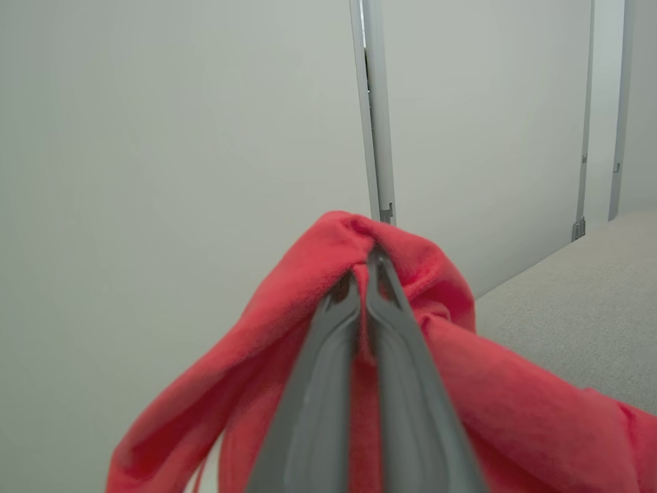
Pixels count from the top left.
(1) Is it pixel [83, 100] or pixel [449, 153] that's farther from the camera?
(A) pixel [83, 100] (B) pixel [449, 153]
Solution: B
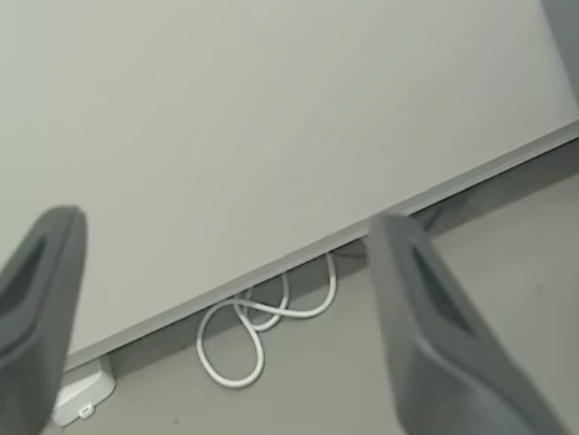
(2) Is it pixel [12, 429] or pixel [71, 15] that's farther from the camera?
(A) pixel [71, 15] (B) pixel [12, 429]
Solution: A
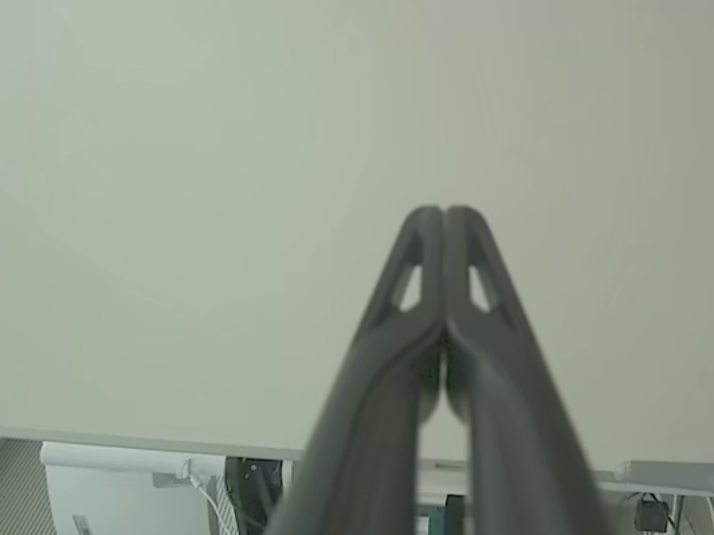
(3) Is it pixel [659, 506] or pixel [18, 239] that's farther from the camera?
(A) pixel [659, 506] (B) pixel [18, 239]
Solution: A
